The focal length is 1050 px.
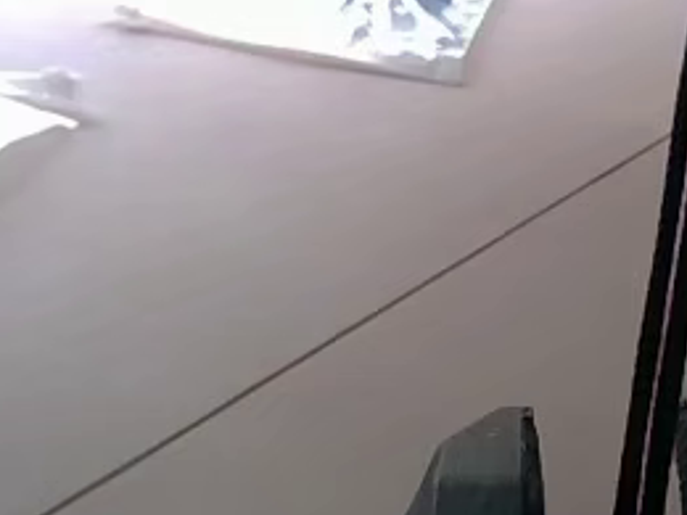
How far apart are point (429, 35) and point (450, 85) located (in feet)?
0.176

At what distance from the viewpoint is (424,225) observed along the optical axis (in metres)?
0.354

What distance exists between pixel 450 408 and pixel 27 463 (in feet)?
0.334

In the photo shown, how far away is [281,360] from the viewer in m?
0.285

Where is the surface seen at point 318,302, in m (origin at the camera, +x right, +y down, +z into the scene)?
(-0.007, 0.014, 0.311)

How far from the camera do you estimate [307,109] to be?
0.436 metres

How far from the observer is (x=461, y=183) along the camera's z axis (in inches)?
15.11

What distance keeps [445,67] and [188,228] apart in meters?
0.185

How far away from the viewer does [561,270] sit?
331 mm

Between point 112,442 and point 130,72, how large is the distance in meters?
0.237

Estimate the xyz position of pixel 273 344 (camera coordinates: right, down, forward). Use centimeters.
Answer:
(-1.8, 2.4, 29.1)

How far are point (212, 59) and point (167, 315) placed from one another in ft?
0.665

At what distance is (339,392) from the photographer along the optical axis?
274mm

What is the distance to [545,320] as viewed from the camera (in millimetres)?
306

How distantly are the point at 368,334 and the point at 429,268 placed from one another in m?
0.042

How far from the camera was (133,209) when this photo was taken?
1.160 feet

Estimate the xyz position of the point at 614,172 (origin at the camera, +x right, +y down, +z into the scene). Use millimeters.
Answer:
(104, -33, 397)

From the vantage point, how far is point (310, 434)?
0.848ft
